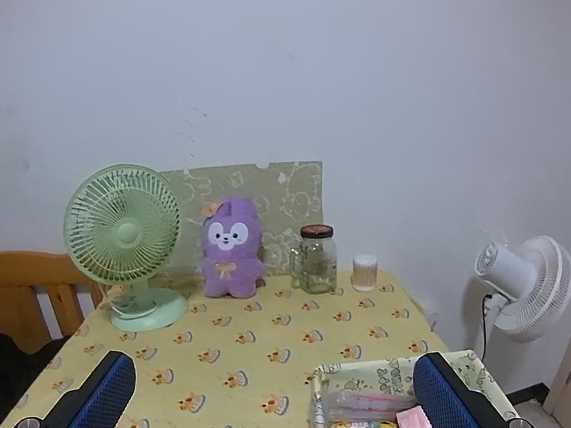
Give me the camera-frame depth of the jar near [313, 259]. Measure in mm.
715 mm.
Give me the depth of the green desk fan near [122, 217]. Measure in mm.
512 mm.
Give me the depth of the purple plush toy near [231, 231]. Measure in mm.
730 mm.
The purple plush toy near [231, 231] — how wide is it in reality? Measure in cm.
Around 12.3 cm across.
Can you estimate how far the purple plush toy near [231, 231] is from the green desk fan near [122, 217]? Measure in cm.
Roughly 26.9 cm in a straight line.
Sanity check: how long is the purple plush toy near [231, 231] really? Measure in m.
That's around 0.219 m.
